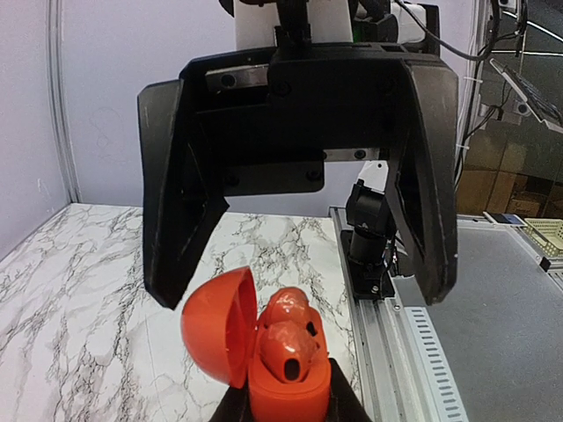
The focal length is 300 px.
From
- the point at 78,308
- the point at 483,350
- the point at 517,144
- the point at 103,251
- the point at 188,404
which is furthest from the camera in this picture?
the point at 517,144

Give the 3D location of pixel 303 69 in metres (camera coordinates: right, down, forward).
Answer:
(0.006, -0.053, 0.099)

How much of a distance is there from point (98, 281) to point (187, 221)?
1.463 feet

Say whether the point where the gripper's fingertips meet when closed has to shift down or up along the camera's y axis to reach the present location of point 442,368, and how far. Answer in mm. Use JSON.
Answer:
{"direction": "down", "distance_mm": 146}

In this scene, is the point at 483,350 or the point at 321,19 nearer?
the point at 321,19

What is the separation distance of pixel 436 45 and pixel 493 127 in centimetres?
240.0

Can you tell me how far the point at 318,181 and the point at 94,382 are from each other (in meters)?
0.352

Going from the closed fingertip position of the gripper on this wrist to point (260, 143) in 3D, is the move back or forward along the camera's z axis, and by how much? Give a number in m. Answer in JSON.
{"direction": "forward", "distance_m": 0.039}

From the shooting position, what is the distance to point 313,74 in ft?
0.327

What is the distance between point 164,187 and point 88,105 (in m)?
0.766

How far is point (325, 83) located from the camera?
0.335 ft

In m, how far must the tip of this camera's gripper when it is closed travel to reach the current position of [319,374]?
0.034

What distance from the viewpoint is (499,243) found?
0.597 metres

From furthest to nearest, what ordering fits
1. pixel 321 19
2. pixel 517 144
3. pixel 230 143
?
pixel 517 144 > pixel 230 143 > pixel 321 19

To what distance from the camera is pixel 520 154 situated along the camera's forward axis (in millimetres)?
2160

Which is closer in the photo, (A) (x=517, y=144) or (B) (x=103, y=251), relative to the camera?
(B) (x=103, y=251)

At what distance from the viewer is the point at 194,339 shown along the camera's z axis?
0.204 ft

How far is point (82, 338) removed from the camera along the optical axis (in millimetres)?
321

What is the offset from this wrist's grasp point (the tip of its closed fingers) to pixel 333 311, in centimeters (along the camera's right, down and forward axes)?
(6.7, 8.3, 31.6)

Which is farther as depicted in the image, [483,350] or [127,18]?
[127,18]

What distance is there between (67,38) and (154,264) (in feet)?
2.762

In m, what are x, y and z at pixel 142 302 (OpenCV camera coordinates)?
(-0.218, 0.129, 0.399)

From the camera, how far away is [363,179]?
17.49 inches

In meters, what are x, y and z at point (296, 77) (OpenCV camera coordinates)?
(0.004, -0.051, 0.101)

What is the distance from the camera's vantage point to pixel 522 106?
1.889 feet

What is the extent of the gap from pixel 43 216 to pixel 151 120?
2.545 ft

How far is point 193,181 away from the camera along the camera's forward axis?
115mm
